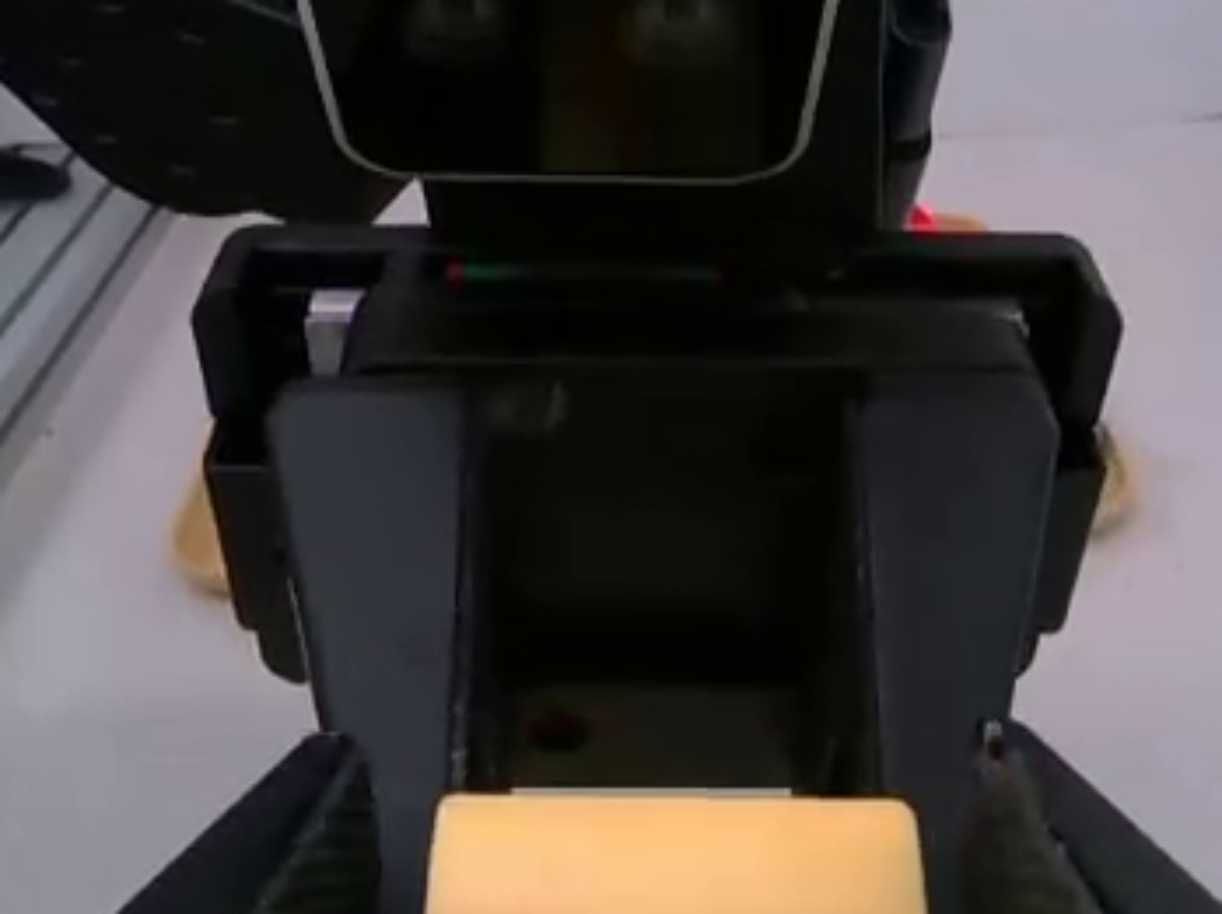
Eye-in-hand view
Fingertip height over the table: 27 centimeters
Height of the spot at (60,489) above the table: 0 centimeters
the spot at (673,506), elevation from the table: 25 centimeters
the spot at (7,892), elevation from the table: 0 centimeters
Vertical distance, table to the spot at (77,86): 27 centimeters
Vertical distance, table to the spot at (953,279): 27 centimeters
